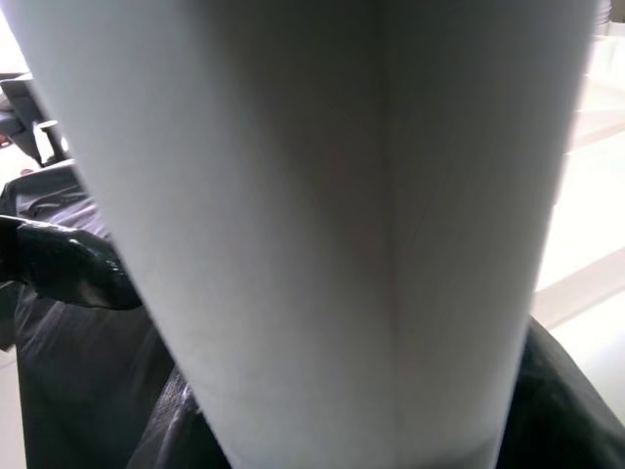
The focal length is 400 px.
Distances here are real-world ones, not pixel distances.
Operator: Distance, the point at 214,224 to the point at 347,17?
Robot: 28 mm
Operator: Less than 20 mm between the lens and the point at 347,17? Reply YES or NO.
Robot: NO
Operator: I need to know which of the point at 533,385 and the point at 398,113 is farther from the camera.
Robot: The point at 533,385
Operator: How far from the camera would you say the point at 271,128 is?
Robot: 42 mm
